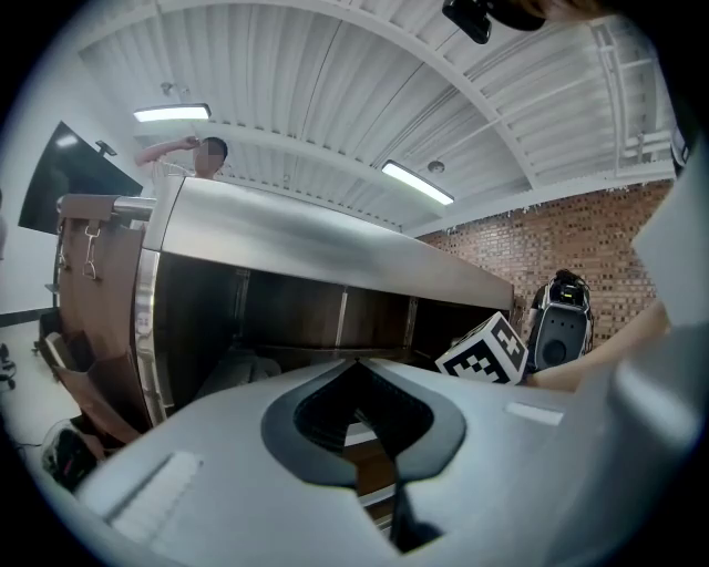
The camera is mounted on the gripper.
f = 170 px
point (x=324, y=343) depth value: 0.59 m.
closer to camera (point (x=423, y=186) vs point (x=381, y=375)): Point (x=381, y=375).
point (x=423, y=186) / the cart @ (x=332, y=244) distance: 2.30 m.
proximity winner point (x=298, y=135) vs point (x=505, y=343): Point (x=505, y=343).
estimated depth of point (x=295, y=247): 0.15 m.
camera-to-cart @ (x=332, y=244) distance: 0.16 m.
